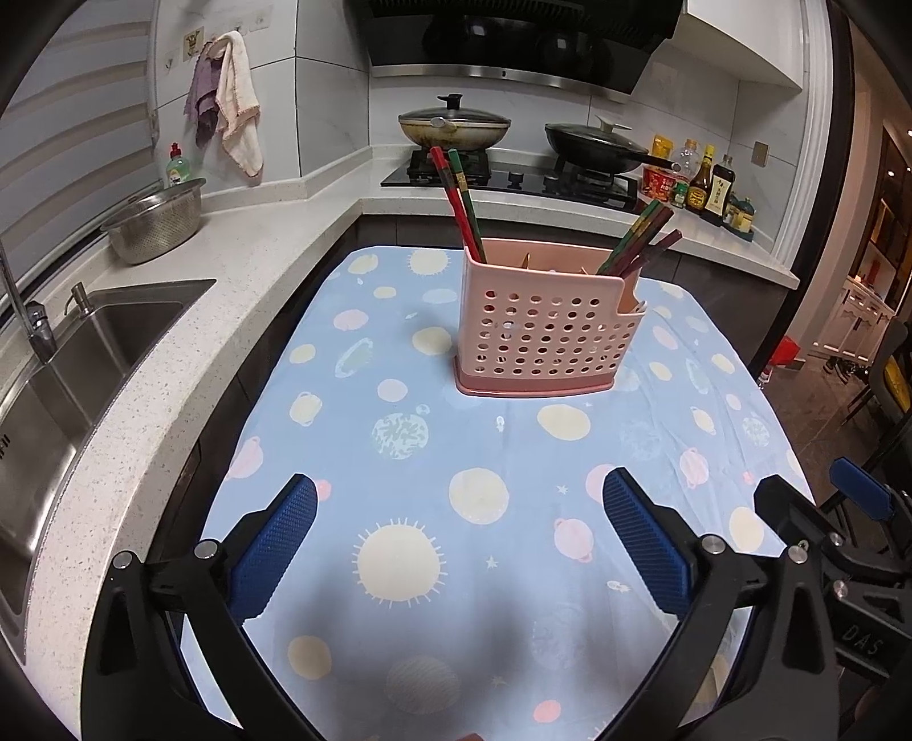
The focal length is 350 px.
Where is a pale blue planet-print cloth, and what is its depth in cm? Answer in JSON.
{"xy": [460, 587], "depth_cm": 21.8}
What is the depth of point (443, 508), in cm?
26.5
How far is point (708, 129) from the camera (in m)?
0.878
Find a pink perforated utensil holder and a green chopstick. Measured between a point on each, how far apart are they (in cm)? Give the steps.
Pink perforated utensil holder: at (549, 328), depth ≈ 30.9 cm
Green chopstick: at (451, 153), depth ≈ 25.1 cm
Offset in the image plane ≈ 16.7 cm
Depth offset = 30.9 - 25.1 = 5.8 cm
Distance = √(offset in the image plane² + depth offset²) = √(16.7² + 5.8²) = 17.7 cm
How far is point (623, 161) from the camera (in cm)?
76.6
